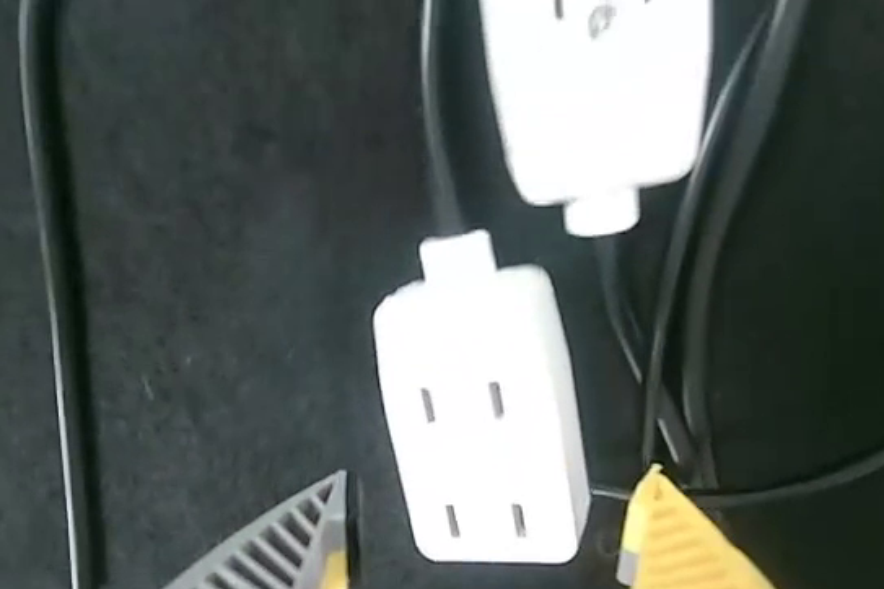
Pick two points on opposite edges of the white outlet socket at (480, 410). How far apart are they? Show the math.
True span ≈ 5.7 cm
Edge pixels: (455, 237), (503, 562)
Span in the image = sqrt((503 - 455)^2 + (562 - 237)^2) = 329 px
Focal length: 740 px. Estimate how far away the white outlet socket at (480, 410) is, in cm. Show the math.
Depth = focal length * true span / span in the image = 740 * 5.7 / 329 = 12.8 cm
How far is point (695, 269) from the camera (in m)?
0.135
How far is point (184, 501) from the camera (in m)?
0.153
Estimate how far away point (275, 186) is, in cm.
13.1
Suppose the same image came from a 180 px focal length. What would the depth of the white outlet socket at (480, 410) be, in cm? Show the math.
Depth = focal length * true span / span in the image = 180 * 5.7 / 329 = 3.1 cm
